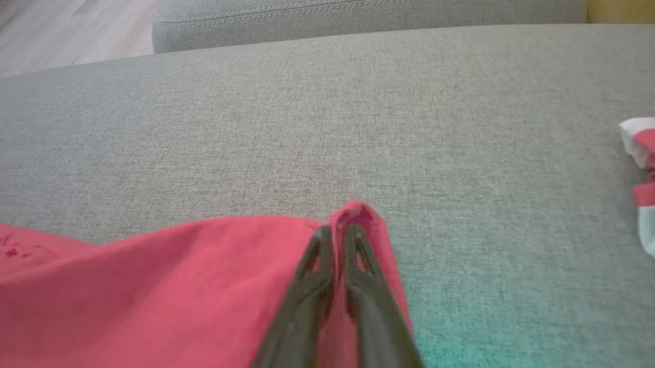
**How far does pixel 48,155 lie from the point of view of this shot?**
~185 mm

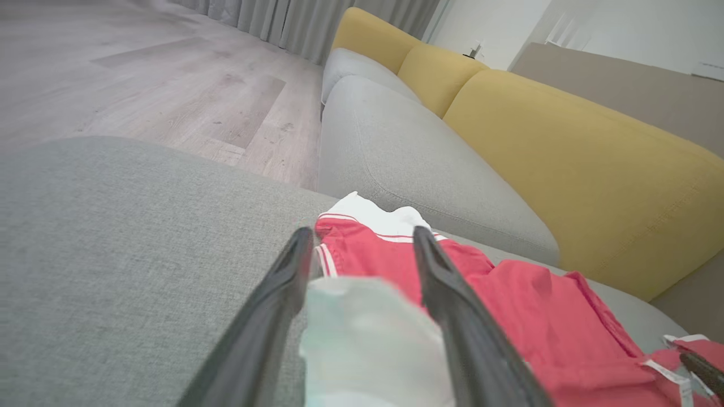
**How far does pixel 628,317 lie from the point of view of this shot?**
~393 mm

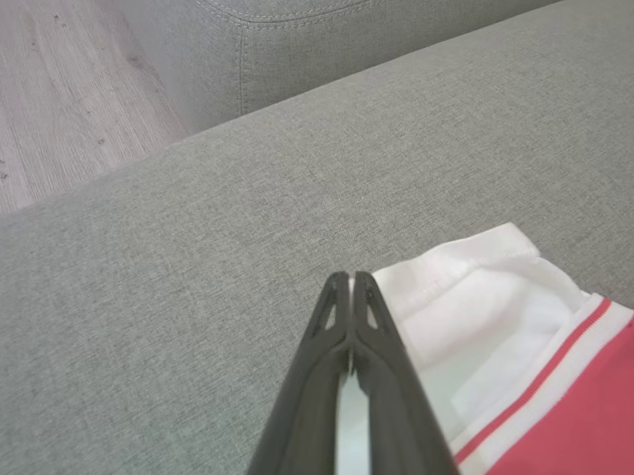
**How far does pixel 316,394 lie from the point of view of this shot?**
~65 mm

